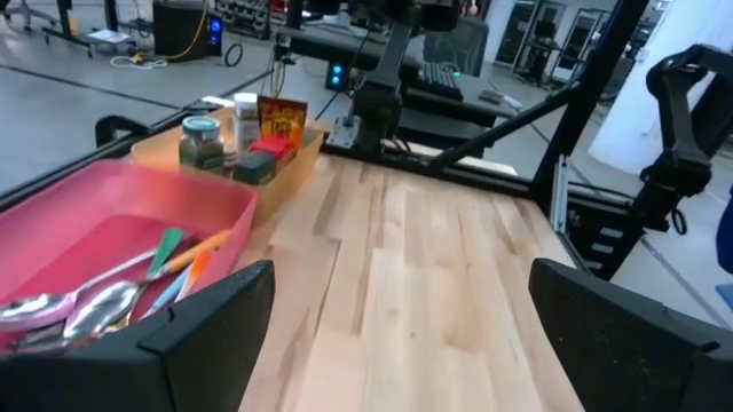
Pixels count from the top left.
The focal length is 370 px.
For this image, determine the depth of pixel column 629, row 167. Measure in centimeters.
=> ~388.9 cm.
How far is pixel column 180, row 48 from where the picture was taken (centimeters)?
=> ~422.3 cm.
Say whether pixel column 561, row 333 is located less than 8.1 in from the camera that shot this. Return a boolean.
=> True
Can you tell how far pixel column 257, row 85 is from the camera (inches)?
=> ~158.9 in.
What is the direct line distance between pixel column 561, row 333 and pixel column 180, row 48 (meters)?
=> ~5.053 m.
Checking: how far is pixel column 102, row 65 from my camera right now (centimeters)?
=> ~361.1 cm.
